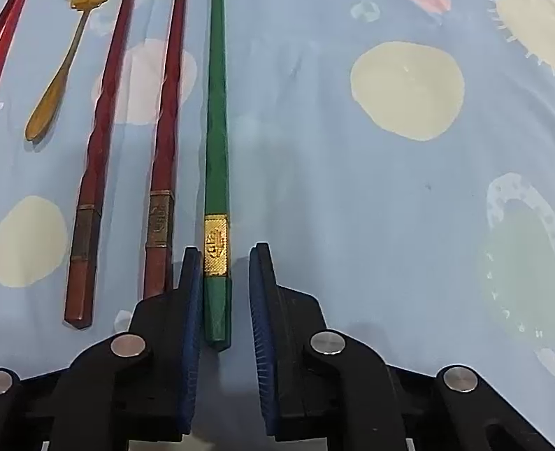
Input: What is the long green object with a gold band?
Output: It looks like a green chopstick.
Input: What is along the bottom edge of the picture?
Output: It is a black gripper with two jaws.
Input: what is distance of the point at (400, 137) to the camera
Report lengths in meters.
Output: ~0.145 m
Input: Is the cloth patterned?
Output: Yes, with pale spots.
